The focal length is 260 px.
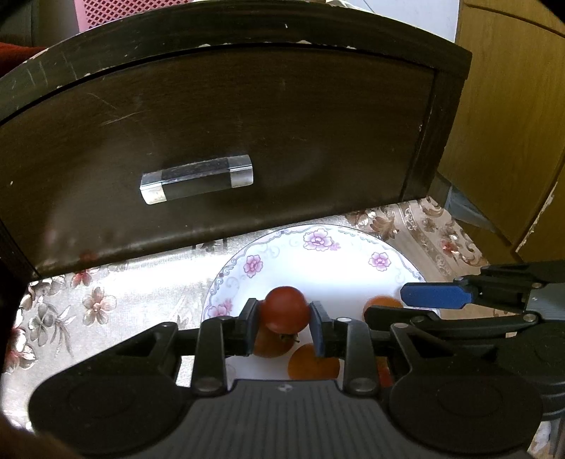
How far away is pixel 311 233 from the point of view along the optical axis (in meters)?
0.232

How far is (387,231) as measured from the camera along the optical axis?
0.272 m

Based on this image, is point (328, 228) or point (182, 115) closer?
point (182, 115)

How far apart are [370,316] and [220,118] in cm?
17.3

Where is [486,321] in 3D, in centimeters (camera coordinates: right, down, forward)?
(9.3, 3.5, 9.0)

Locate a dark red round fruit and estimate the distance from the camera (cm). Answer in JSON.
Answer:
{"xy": [286, 309], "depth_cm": 13.5}

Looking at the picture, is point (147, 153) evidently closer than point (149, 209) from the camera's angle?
Yes

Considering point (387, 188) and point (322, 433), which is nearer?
point (322, 433)

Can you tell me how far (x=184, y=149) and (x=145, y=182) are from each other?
3.9 cm

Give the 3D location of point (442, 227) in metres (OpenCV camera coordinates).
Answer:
(0.194, -0.020, 0.280)

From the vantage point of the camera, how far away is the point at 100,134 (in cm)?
14.5

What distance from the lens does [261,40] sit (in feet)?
0.441

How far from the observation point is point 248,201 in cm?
23.5

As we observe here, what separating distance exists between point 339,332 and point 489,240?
2.453 feet

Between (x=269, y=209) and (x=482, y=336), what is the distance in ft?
0.674

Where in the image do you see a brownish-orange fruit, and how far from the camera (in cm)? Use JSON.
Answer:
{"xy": [269, 344], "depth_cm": 15.8}

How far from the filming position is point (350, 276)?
0.738ft

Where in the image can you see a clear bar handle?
[197, 179]

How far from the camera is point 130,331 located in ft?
0.626

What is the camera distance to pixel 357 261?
0.748 feet
